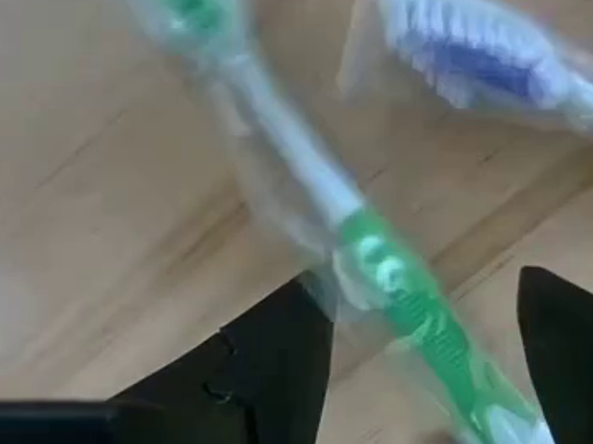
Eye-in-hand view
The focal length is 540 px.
1. Loading items starting from the right side of the image, is the green-and-white toothbrush at (x=369, y=256) loaded after or before the blue-bristled toothbrush at (x=588, y=105)?
A: after
B: before
A: after
2. If this photo were flipped horizontally, left to right, would the blue-bristled toothbrush at (x=588, y=105) be on the right or left side of the green-and-white toothbrush at (x=369, y=256)?
A: left
B: right
A: left
3. Suppose the image is rotated 180 degrees. Which of the green-and-white toothbrush at (x=369, y=256) or the blue-bristled toothbrush at (x=588, y=105) would end up nearer the bottom edge?
A: the blue-bristled toothbrush
B: the green-and-white toothbrush
A: the blue-bristled toothbrush
